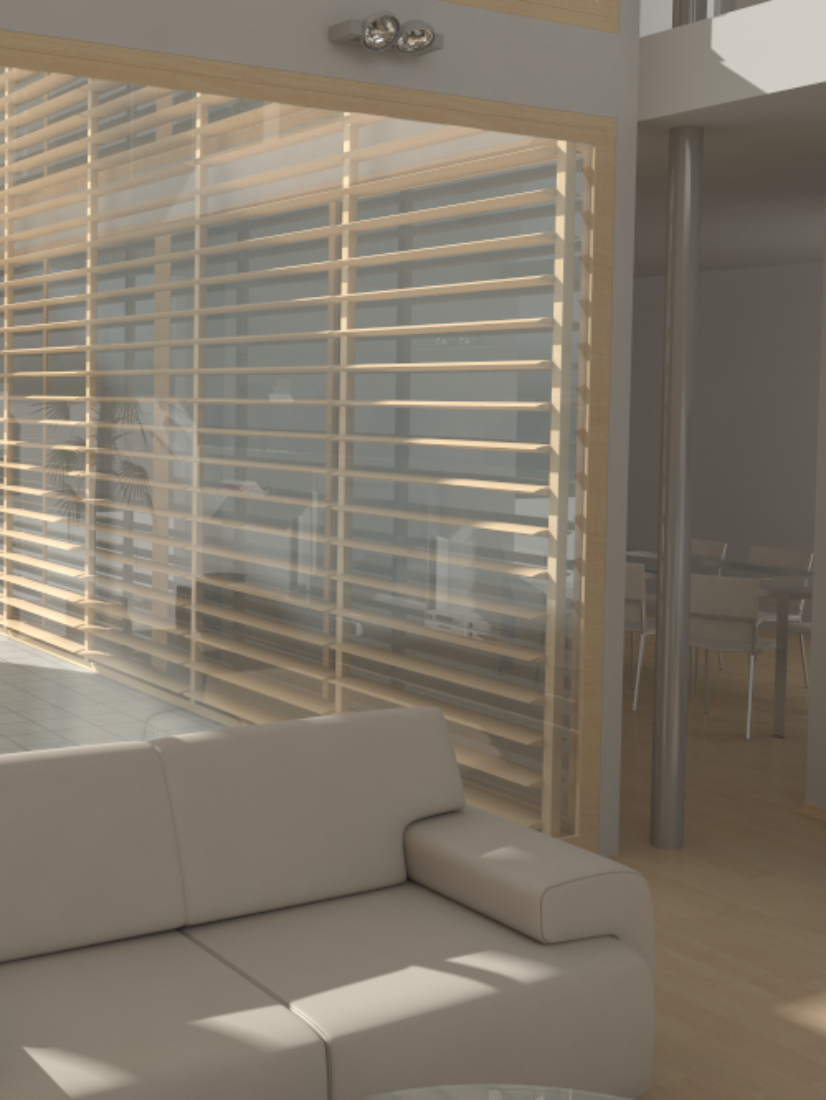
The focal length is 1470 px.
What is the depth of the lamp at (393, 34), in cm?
463.8
